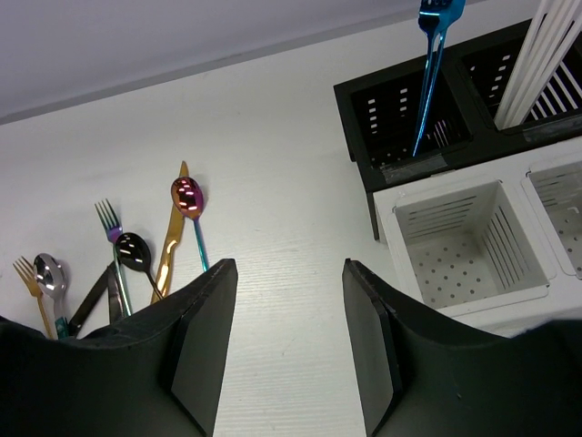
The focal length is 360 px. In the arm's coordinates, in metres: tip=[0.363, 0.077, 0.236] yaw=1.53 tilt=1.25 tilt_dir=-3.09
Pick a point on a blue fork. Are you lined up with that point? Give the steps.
Blue fork: pixel (437, 14)
Where the gripper would land if lowered vertically: (352, 322)
Error right in the image ~ 0.096 m
Error up in the image ~ 0.204 m
Image right, in the arm's axes = (cos(yaw), sin(yaw)) = (cos(1.53), sin(1.53)) = (0.041, 0.999)
Image up, in the arm's axes = (-sin(yaw), cos(yaw)) = (-0.999, 0.041)
Move = error right * image right + error up * image up = 0.096 * (0.041, 0.999) + 0.204 * (-0.999, 0.041) = (-0.200, 0.104) m
New position = tip + move = (0.363, 0.077) + (-0.200, 0.104) = (0.163, 0.181) m
Distance to move = sqrt((-0.200)**2 + 0.104**2) = 0.225 m
Lined up (within 0.02 m)? 0.225 >= 0.02, so no
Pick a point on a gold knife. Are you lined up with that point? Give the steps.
Gold knife: pixel (176, 218)
Where the gripper would land if lowered vertically: (352, 322)
Error right in the image ~ -0.214 m
Error up in the image ~ 0.133 m
Image right, in the arm's axes = (cos(yaw), sin(yaw)) = (cos(1.53), sin(1.53)) = (0.041, 0.999)
Image up, in the arm's axes = (-sin(yaw), cos(yaw)) = (-0.999, 0.041)
Move = error right * image right + error up * image up = -0.214 * (0.041, 0.999) + 0.133 * (-0.999, 0.041) = (-0.142, -0.208) m
New position = tip + move = (0.363, 0.077) + (-0.142, -0.208) = (0.221, -0.131) m
Distance to move = sqrt((-0.142)**2 + (-0.208)**2) = 0.252 m
Lined up (within 0.02 m)? 0.252 >= 0.02, so no
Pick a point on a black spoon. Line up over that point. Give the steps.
Black spoon: pixel (132, 249)
Where the gripper would land if lowered vertically: (352, 322)
Error right in the image ~ -0.258 m
Error up in the image ~ 0.090 m
Image right, in the arm's axes = (cos(yaw), sin(yaw)) = (cos(1.53), sin(1.53)) = (0.041, 0.999)
Image up, in the arm's axes = (-sin(yaw), cos(yaw)) = (-0.999, 0.041)
Move = error right * image right + error up * image up = -0.258 * (0.041, 0.999) + 0.090 * (-0.999, 0.041) = (-0.100, -0.254) m
New position = tip + move = (0.363, 0.077) + (-0.100, -0.254) = (0.263, -0.177) m
Distance to move = sqrt((-0.100)**2 + (-0.254)**2) = 0.273 m
Lined up before the move (within 0.02 m)? 0.273 >= 0.02, so no
